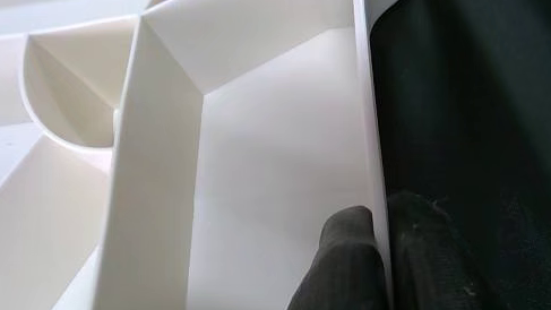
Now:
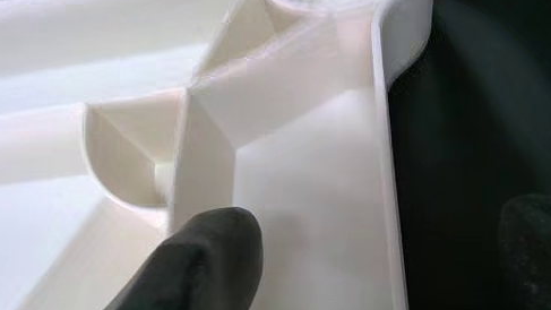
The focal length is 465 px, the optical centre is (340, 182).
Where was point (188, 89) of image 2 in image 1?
[141, 16]
